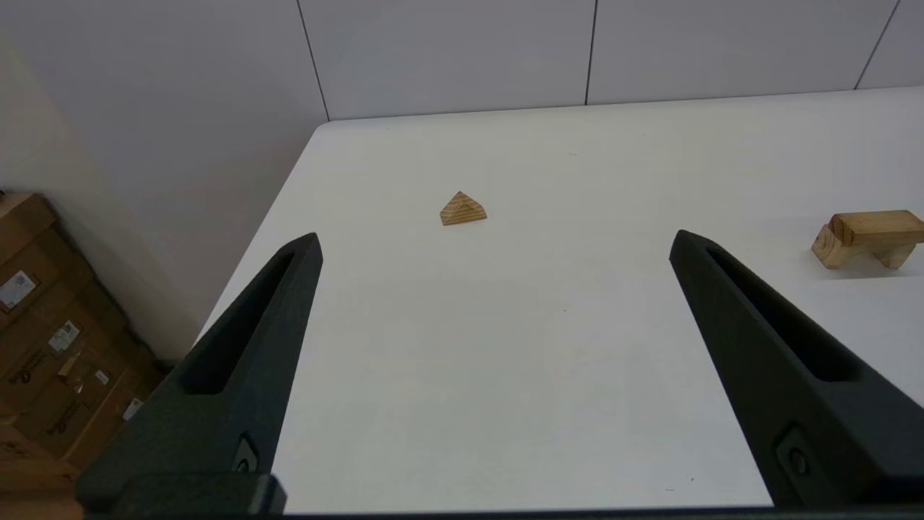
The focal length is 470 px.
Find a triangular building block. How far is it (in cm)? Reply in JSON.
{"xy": [463, 209], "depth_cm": 49.6}
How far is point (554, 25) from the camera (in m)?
0.636
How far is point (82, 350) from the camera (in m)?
1.009
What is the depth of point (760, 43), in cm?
65.7
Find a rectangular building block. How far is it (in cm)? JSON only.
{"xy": [876, 224], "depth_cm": 38.8}
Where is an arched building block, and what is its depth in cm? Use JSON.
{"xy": [830, 250], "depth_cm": 40.7}
